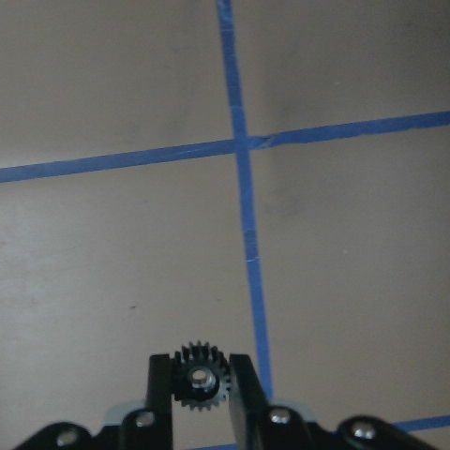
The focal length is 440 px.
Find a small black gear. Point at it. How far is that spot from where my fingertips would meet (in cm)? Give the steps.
Where the fingertips would meet: pixel (198, 382), depth ≈ 16.0 cm
Small black gear: pixel (201, 369), depth ≈ 15.6 cm
Ahead = object depth - fingertip depth = 15.6 - 16.0 = -0.4 cm
Right of the fingertips ≈ 0.0 cm
Down from the fingertips ≈ -0.6 cm
Distance = √(ahead² + right² + down²) = √((-0.4)² + 0.0² + (-0.6)²) = 0.7 cm
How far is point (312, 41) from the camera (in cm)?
29.9
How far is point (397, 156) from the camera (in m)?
0.315
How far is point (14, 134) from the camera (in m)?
0.306
